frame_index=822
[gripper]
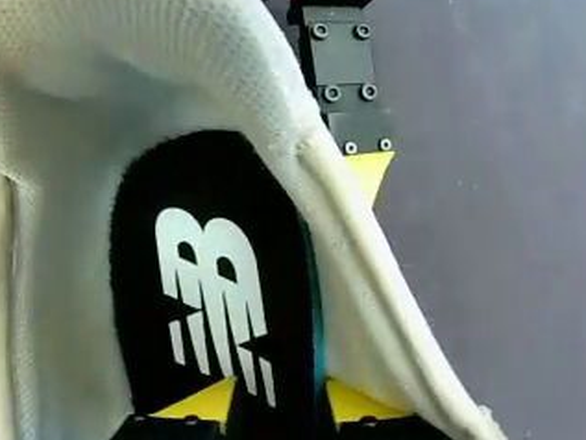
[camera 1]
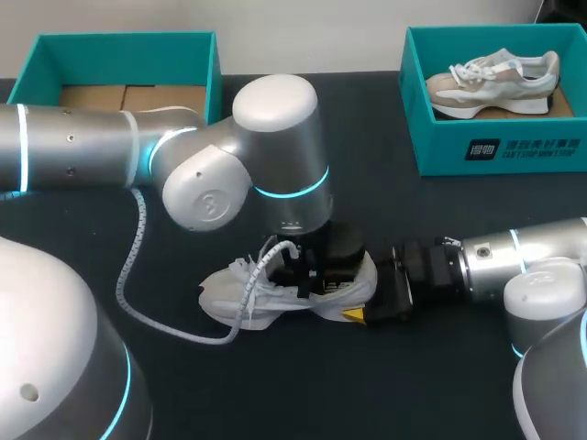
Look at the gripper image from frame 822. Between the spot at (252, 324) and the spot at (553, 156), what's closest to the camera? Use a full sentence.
Of the spot at (553, 156) and the spot at (252, 324), the one nearer the lens is the spot at (252, 324).
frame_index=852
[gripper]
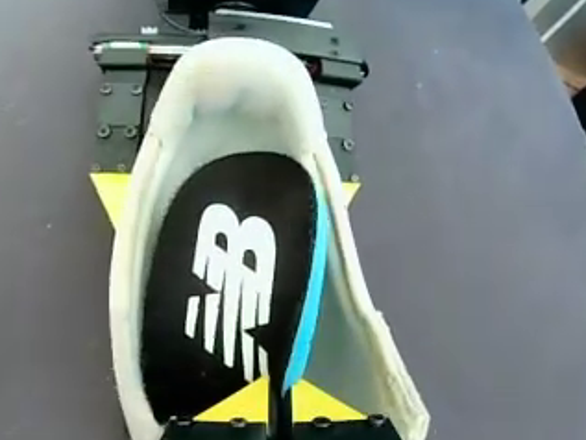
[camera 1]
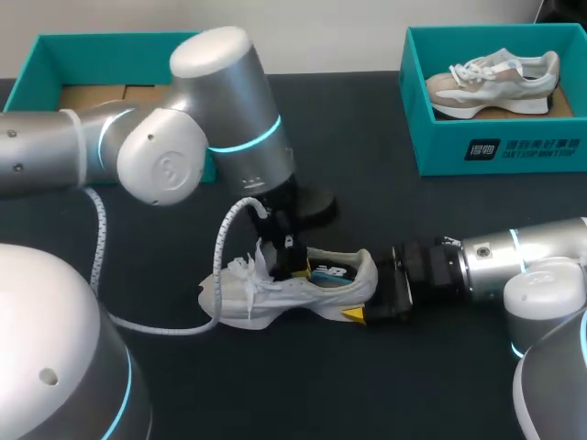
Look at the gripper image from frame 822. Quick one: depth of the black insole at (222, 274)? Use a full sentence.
The camera depth at the black insole at (222, 274) is 109 millimeters.
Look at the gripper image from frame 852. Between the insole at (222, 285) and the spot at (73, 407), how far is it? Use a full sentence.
The spot at (73, 407) and the insole at (222, 285) are 119 millimeters apart.
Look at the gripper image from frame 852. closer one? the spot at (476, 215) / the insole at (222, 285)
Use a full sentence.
From the camera's viewpoint, the closer of the spot at (476, 215) and the insole at (222, 285) is the insole at (222, 285).
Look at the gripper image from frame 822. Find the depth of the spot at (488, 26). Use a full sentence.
The range from the camera to the spot at (488, 26) is 186 millimeters.
